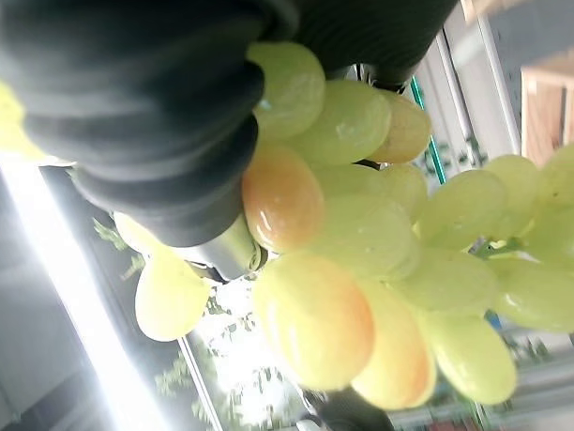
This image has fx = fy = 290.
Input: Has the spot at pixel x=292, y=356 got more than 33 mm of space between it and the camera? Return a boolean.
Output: true
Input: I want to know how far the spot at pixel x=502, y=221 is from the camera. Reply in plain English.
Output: The camera is 107 mm from the spot at pixel x=502, y=221.
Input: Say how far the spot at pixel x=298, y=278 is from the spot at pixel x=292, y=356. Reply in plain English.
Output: 18 mm
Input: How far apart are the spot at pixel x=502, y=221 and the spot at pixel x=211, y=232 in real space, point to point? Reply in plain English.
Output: Approximately 100 mm.
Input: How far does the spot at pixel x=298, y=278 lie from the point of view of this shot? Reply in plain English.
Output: It's roughly 74 mm from the lens.
